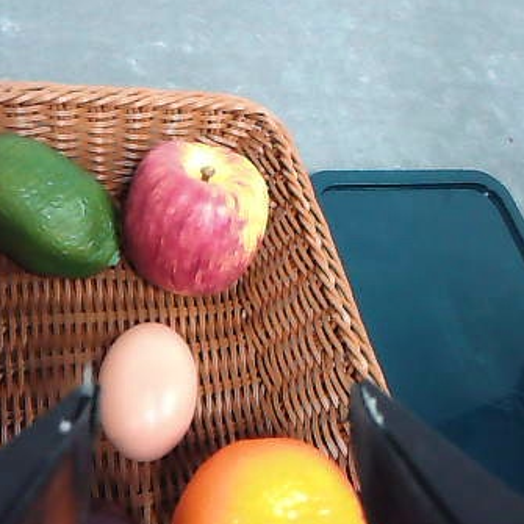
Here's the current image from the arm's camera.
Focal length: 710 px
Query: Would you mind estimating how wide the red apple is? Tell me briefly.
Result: About 0.069 m, judging by the image.
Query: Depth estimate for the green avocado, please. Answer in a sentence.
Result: I'd say 0.322 m.
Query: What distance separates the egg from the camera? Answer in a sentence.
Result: Its depth is about 0.299 m.
